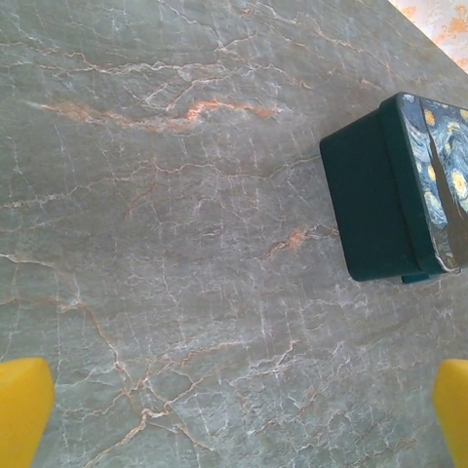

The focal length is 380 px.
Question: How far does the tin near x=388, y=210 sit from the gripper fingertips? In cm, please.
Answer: 21.3 cm.

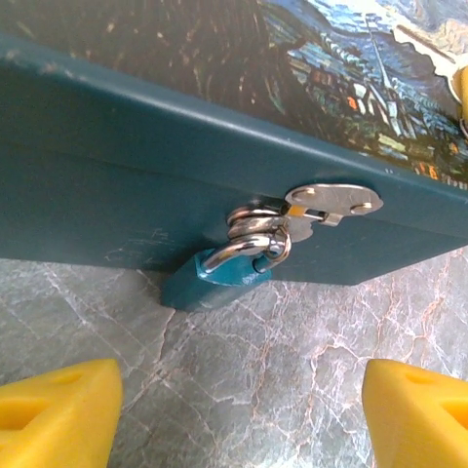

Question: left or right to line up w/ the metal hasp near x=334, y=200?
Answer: Right.

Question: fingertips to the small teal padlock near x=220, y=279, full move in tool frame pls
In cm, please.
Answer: 0.6 cm to the left, then 1.8 cm up, then 1.5 cm forward.

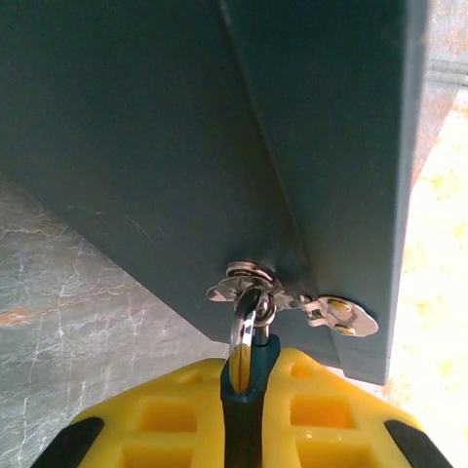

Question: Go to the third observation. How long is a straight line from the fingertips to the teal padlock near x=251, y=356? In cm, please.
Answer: 1.3 cm.

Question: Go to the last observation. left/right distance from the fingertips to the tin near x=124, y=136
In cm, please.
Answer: 2.0 cm to the left.

